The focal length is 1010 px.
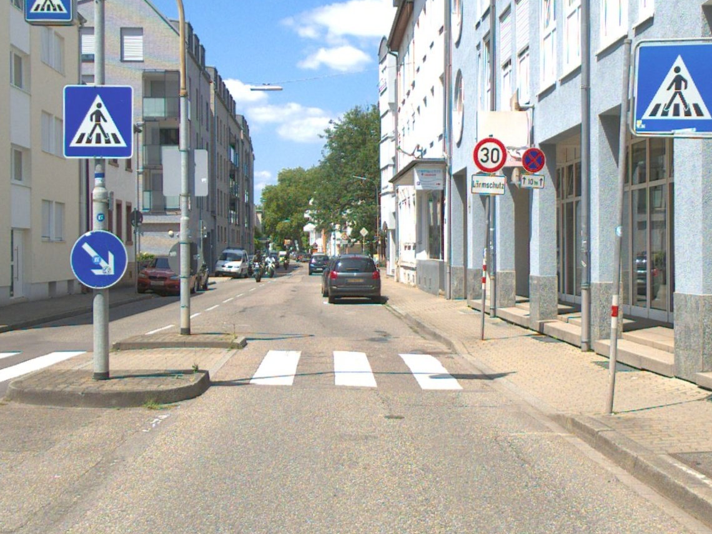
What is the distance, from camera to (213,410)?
994 centimetres

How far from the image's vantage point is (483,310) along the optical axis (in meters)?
25.2

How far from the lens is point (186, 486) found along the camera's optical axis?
22.2 feet

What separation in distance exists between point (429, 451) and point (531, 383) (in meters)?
4.68

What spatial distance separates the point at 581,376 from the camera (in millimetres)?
12456

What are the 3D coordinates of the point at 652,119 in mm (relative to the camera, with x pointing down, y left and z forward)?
(-1537, -3252, 10900)

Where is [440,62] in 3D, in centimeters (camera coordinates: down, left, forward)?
(-632, -276, 3262)

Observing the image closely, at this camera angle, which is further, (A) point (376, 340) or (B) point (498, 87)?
(B) point (498, 87)

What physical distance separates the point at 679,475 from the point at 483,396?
15.7ft

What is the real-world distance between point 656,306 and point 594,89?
164 inches

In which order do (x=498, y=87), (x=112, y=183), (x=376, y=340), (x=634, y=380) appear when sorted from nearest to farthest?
(x=634, y=380), (x=376, y=340), (x=498, y=87), (x=112, y=183)

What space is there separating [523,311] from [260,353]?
727 cm

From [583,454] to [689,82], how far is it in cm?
332

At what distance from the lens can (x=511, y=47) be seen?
21335 millimetres

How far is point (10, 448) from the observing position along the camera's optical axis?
7977 millimetres

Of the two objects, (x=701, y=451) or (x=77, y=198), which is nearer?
(x=701, y=451)

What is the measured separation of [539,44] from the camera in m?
18.7

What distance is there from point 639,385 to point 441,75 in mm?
22419

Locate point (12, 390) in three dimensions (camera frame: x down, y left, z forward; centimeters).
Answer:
(122, 356, 1062)

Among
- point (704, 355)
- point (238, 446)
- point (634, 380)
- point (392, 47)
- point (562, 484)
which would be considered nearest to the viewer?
point (562, 484)

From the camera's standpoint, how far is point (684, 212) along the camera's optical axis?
1132 cm

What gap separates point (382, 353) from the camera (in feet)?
52.0

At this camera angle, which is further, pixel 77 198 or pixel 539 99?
pixel 77 198
